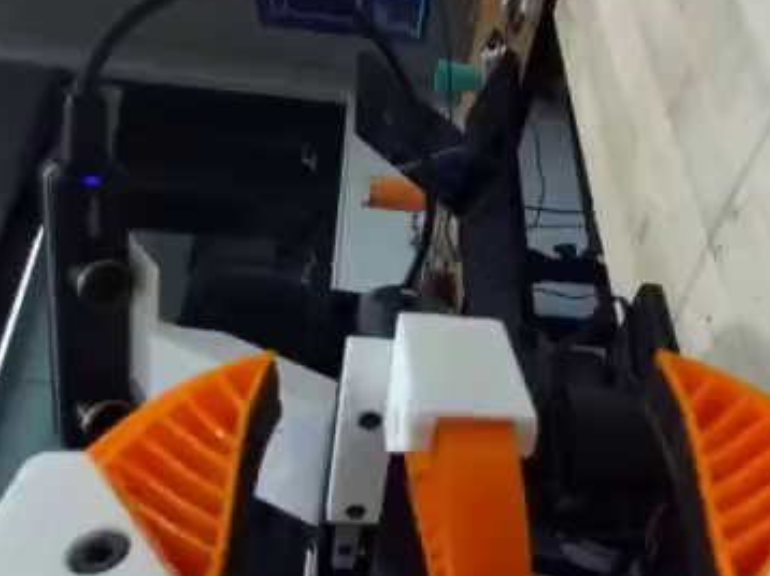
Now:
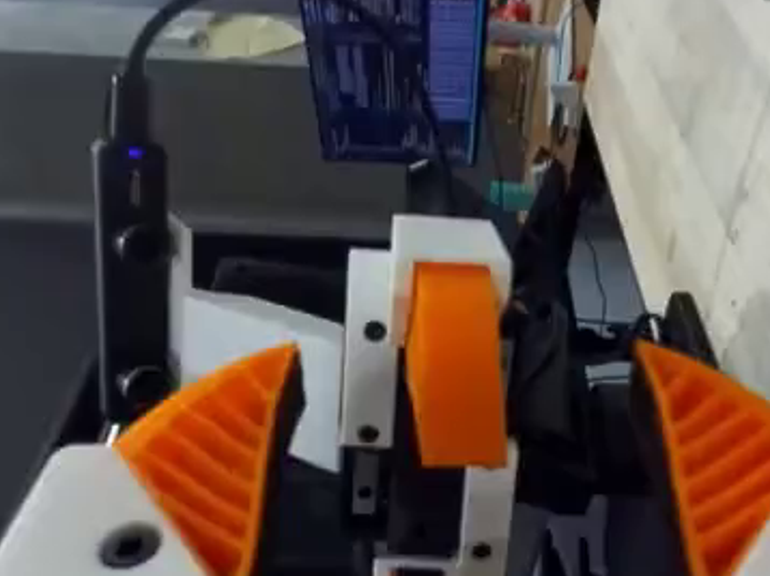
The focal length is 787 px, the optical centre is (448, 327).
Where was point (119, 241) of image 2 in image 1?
[77, 279]
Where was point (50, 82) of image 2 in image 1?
out of view
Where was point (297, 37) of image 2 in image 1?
out of view
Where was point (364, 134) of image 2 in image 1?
[304, 5]
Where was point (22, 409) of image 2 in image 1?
out of view
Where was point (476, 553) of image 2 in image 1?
out of view
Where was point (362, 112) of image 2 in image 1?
out of view
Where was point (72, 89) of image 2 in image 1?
out of view
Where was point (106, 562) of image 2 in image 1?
on the gripper
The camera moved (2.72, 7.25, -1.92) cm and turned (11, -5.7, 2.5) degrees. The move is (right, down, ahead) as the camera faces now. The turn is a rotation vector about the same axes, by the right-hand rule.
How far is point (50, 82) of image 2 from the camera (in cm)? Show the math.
In image 1: out of view, so can't triangulate
Depth ≈ 216.2 cm
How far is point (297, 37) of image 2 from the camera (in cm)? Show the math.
In image 1: out of view, so can't triangulate
Depth ≈ 198.3 cm
